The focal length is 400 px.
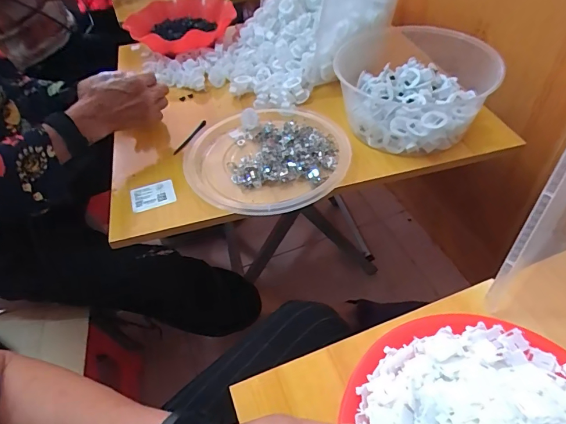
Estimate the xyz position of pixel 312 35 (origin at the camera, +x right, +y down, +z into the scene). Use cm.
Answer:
(5.8, -34.9, 79.7)

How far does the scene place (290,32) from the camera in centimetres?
81.2

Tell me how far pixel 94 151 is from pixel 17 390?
0.35 meters

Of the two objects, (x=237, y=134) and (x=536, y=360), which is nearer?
(x=536, y=360)

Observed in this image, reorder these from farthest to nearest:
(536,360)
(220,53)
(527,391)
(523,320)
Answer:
(220,53)
(523,320)
(536,360)
(527,391)

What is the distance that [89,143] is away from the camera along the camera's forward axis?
54.4cm

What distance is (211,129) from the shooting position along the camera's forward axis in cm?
65.1

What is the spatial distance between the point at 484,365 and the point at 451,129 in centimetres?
34.0

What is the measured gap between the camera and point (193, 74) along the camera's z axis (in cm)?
77.4

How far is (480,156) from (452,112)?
0.251ft

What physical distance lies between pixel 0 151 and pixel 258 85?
423 mm

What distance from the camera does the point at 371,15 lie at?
718 mm

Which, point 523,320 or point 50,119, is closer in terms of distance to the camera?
point 523,320

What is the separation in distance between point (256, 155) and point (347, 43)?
0.860 feet

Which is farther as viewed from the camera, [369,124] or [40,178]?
[369,124]

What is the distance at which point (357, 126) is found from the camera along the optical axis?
616 millimetres

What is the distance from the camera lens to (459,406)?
0.32 metres

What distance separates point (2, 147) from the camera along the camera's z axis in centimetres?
46.8

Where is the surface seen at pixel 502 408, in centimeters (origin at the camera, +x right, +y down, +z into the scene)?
(17.0, 15.2, 31.2)

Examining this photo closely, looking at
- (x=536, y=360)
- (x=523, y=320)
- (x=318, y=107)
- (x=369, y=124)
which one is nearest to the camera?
(x=536, y=360)

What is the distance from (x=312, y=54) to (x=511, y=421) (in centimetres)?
63.3

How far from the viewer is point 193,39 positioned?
2.638 feet

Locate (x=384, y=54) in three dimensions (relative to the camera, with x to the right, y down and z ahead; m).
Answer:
(0.184, -0.284, 0.728)
